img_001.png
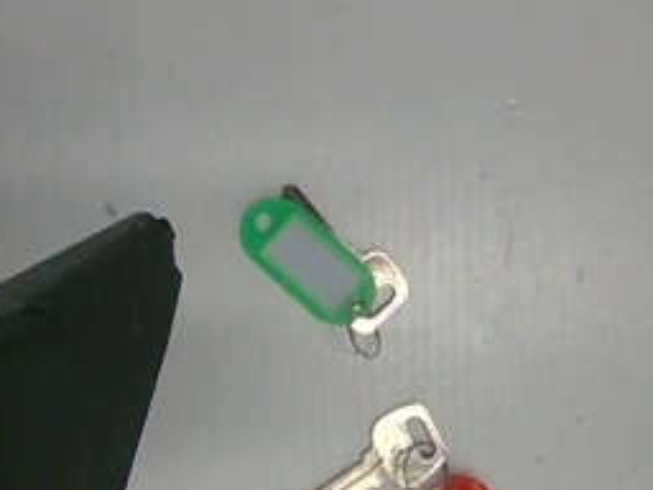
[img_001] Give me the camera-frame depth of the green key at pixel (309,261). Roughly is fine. 32 cm.
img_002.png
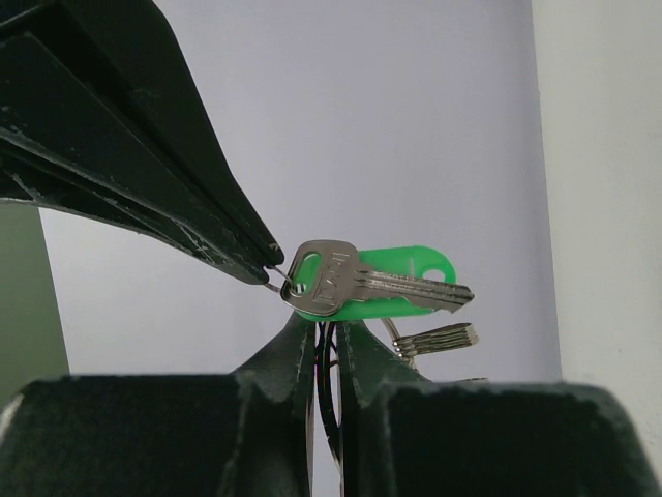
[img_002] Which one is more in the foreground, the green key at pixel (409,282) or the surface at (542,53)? The green key at pixel (409,282).
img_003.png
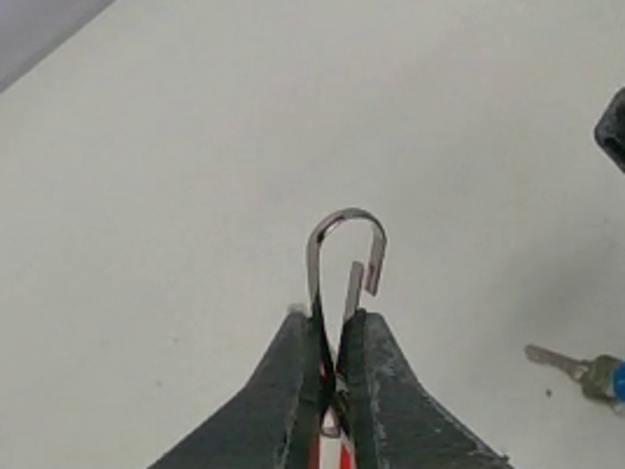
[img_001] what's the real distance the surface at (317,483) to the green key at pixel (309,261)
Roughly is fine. 7 cm.
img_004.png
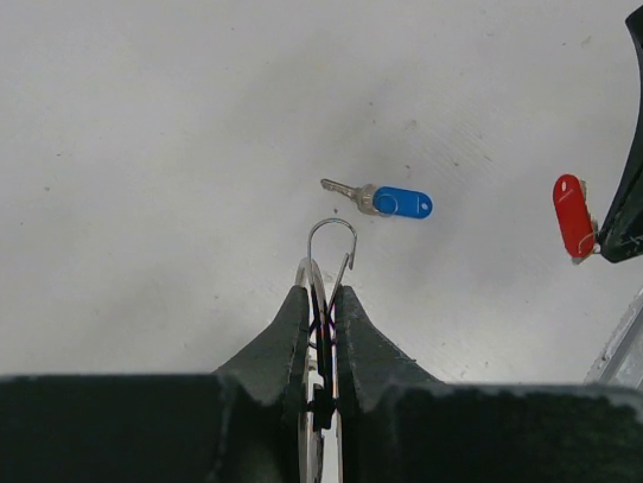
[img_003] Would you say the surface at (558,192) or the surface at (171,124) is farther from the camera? The surface at (171,124).
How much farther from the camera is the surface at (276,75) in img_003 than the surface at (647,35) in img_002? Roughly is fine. 25 cm.
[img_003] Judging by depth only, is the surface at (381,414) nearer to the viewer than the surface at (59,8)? Yep.
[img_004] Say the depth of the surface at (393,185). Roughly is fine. 37 cm.
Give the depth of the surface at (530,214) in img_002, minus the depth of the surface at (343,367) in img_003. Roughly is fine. 55 cm.
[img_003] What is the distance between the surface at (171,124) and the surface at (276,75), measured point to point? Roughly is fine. 8 cm.
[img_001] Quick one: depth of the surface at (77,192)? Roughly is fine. 31 cm.
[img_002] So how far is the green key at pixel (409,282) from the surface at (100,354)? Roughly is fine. 85 cm.
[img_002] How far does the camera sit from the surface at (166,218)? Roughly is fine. 12 cm.
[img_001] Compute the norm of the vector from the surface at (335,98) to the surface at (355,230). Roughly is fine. 4 cm.
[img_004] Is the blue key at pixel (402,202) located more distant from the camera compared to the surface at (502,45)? Nope.
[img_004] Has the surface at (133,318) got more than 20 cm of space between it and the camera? Yep.
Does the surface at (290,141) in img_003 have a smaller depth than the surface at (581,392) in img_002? Nope.
